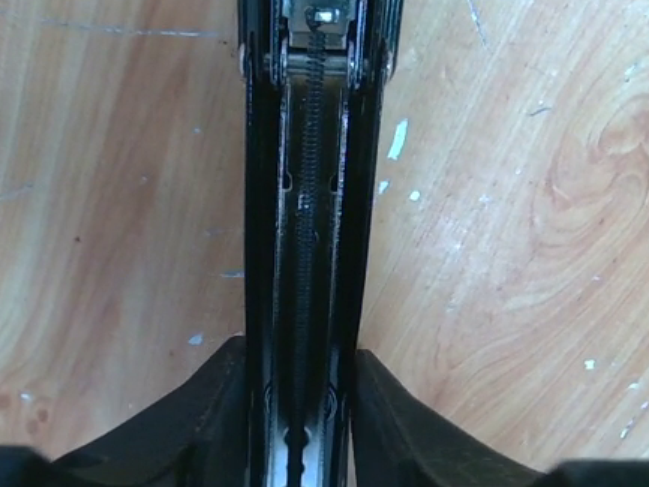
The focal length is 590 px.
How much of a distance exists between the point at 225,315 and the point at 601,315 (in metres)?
0.10

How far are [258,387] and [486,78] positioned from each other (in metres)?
0.08

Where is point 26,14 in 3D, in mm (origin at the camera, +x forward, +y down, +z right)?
(121, -47, -62)

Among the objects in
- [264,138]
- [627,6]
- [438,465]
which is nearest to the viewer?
[438,465]

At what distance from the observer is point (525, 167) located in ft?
0.44

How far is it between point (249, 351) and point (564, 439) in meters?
0.10

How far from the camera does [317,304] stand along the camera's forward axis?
0.376ft

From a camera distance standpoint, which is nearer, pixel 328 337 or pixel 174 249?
pixel 328 337

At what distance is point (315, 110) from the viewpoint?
3.99 inches

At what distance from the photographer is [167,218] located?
5.40 inches

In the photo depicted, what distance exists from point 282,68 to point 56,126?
61mm

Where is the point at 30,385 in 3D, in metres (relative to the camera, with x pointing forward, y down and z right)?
(0.152, 0.038, -0.079)

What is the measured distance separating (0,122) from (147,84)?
0.04 metres

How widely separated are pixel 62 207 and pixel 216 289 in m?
0.04

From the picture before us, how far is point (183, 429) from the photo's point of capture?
0.09m

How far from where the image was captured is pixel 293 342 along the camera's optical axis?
11.7 centimetres

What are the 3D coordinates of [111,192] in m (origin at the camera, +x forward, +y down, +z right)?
(0.135, -0.012, -0.049)

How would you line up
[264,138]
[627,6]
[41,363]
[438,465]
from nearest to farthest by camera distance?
[438,465] < [264,138] < [627,6] < [41,363]

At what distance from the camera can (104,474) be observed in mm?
63

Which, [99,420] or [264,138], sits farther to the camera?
[99,420]

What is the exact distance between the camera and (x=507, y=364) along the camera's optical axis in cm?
15.3

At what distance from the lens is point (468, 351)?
0.15 m

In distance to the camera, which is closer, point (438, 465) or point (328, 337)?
point (438, 465)
